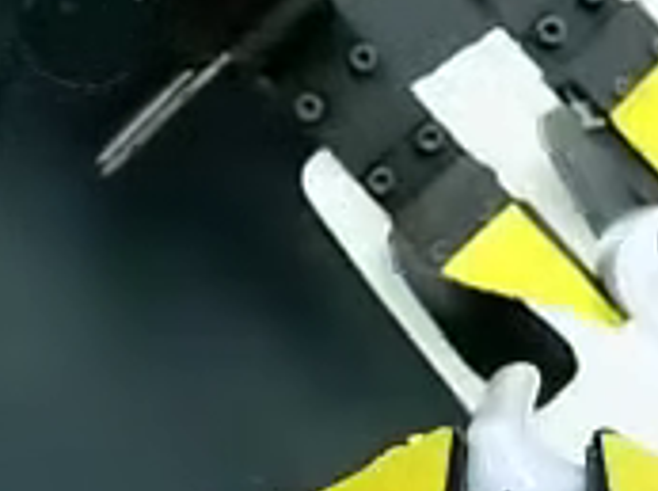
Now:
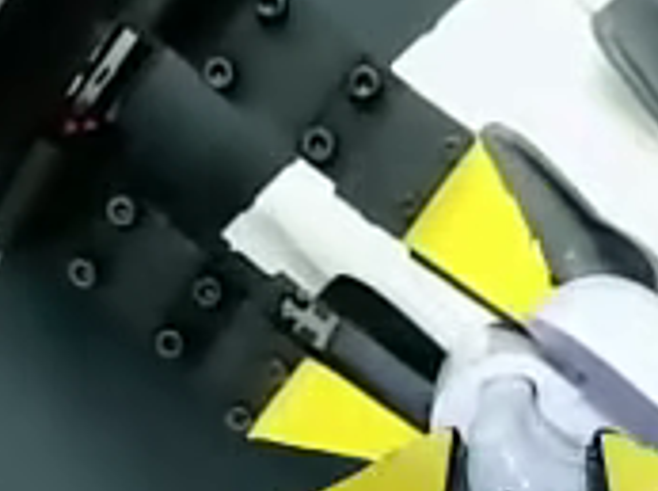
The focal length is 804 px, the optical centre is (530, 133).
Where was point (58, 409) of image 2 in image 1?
[106, 306]
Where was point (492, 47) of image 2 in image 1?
hidden
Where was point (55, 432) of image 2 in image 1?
[97, 329]
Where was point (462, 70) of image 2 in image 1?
hidden
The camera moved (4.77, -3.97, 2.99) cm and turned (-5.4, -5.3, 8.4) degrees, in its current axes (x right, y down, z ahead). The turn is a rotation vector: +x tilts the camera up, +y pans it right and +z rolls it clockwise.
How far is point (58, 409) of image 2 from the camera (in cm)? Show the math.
In image 1: (106, 306)
Lens distortion: too large to triangulate
Estimated depth ≈ 22.7 cm
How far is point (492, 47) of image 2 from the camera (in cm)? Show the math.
In image 1: hidden, so can't triangulate
Estimated depth ≈ 25.4 cm
